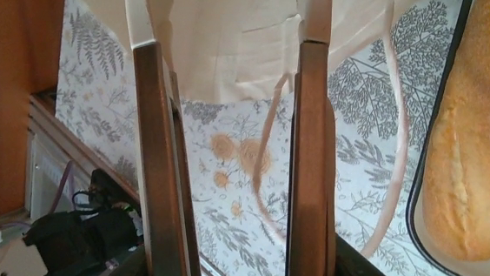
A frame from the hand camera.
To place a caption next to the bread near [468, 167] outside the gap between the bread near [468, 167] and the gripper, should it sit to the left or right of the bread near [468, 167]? right
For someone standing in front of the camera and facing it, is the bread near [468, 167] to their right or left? left
